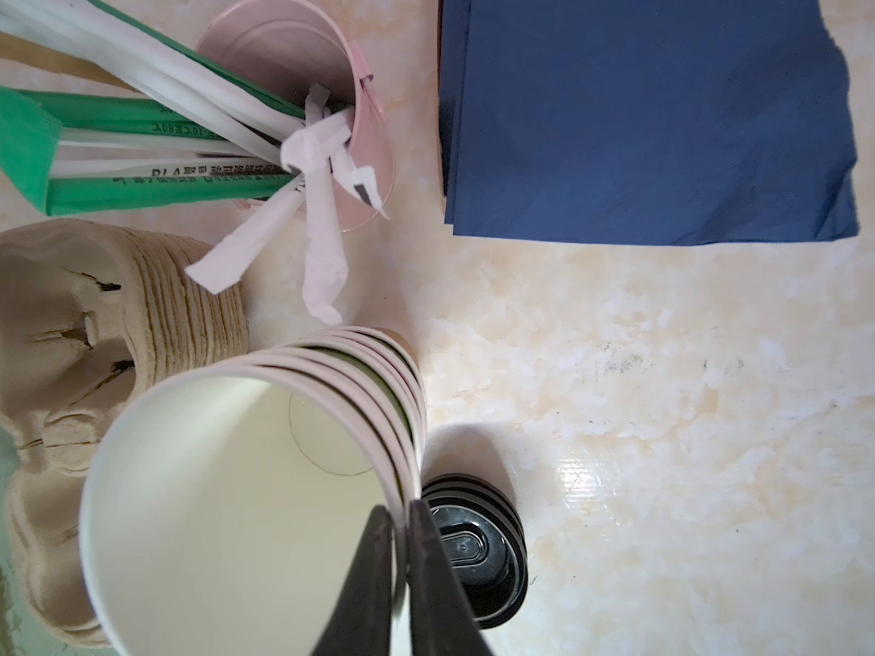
To grasp the black lid located at 472,511, the jaws have to slide right.
